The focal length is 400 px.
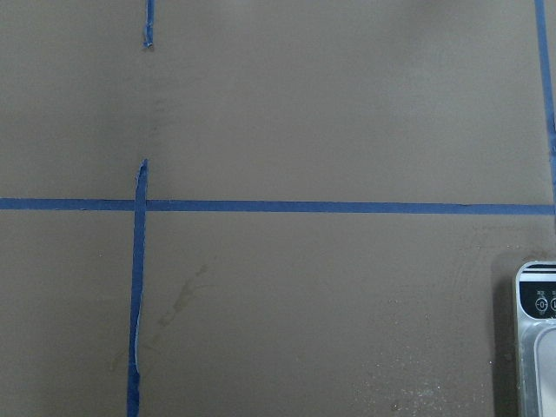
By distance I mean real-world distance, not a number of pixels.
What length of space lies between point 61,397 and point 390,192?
1.122ft

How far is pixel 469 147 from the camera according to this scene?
397mm

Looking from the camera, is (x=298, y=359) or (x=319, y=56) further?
(x=319, y=56)

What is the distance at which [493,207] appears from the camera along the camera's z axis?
1.287ft

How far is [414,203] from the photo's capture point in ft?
1.267

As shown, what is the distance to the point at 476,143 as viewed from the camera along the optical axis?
0.398 m

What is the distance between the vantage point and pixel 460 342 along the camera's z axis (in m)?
0.374

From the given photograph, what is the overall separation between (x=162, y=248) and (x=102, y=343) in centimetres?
9.4

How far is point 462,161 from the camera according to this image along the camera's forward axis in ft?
1.296

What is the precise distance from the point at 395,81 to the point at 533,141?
0.152 metres

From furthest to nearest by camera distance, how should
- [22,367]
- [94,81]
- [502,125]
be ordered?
[502,125] > [94,81] > [22,367]

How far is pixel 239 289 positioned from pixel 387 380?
0.157 meters

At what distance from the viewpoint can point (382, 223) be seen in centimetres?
38.1

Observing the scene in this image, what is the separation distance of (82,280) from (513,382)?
40.3 cm

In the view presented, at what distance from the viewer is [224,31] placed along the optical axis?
1.279 ft

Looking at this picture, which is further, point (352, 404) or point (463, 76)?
point (463, 76)

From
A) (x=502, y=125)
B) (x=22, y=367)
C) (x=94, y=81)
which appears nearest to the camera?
(x=22, y=367)

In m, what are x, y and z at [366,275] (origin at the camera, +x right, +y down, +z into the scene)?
(0.081, 0.060, 0.374)

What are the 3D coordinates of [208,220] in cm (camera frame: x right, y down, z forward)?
(-6.3, 0.9, 36.8)

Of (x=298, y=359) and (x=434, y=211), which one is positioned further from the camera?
(x=434, y=211)

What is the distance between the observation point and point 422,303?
375 mm

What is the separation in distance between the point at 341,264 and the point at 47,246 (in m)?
0.262

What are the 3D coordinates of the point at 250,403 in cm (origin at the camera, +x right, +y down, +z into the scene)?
(-2.4, 16.8, 35.2)
